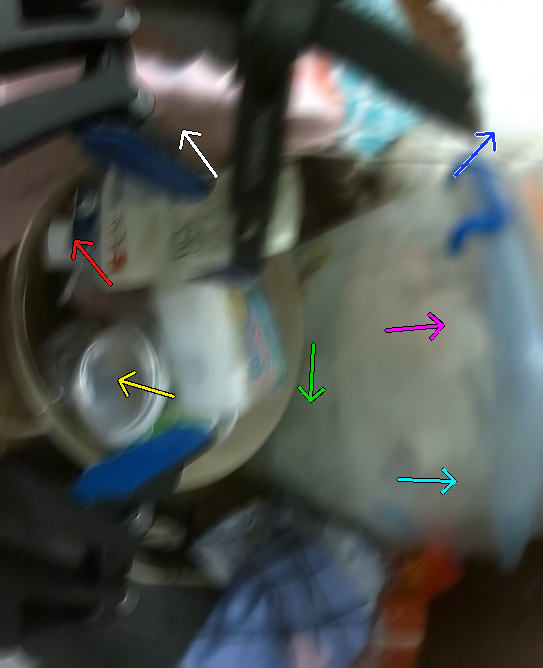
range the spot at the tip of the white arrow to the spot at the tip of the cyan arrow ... 32.1 cm
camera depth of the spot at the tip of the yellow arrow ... 14.9 cm
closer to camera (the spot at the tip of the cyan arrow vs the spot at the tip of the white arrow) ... the spot at the tip of the cyan arrow
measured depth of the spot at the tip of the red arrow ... 14.4 cm
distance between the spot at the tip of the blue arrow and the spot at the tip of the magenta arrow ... 250.5 cm
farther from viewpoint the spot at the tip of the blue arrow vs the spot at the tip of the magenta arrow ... the spot at the tip of the blue arrow
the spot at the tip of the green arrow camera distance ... 25.6 cm
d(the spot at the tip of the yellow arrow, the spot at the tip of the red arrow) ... 7.6 cm
